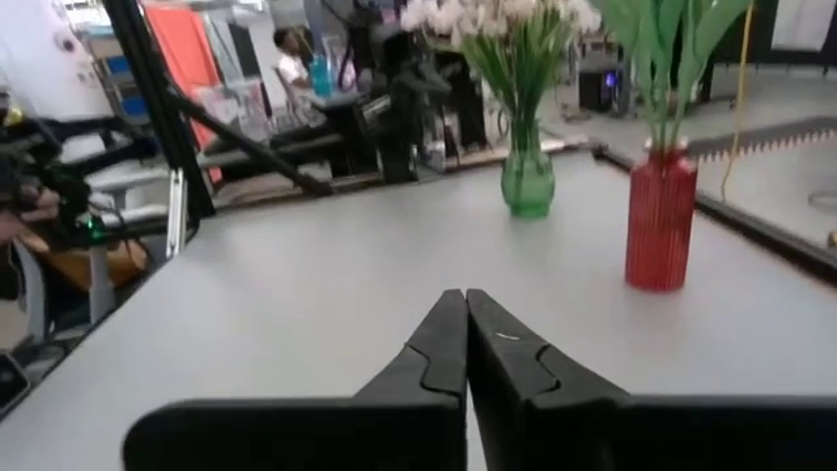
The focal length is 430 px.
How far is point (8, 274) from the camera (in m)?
1.181
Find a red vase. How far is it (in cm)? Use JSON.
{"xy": [663, 178], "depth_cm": 35.0}
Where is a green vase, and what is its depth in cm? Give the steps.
Pixel: (527, 183)
Opposite edges: (527, 126), (527, 217)
Span in the image = 217 - 126 = 91 px
Physical span: about 12.2 cm
Depth = focal length * physical span / span in the image = 430 * 12.2 / 91 = 57.6 cm
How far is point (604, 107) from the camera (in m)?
5.061
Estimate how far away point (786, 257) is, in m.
0.402
